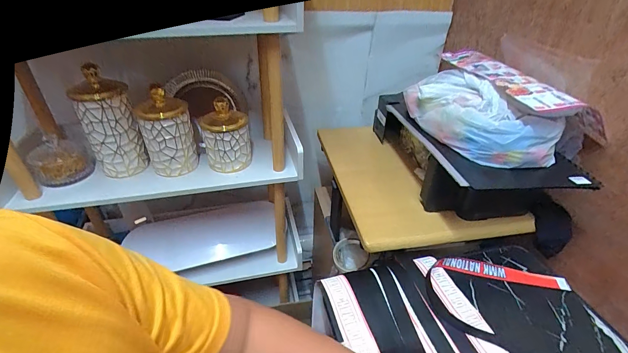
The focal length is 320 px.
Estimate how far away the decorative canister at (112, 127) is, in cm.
71.8
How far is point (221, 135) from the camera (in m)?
0.702
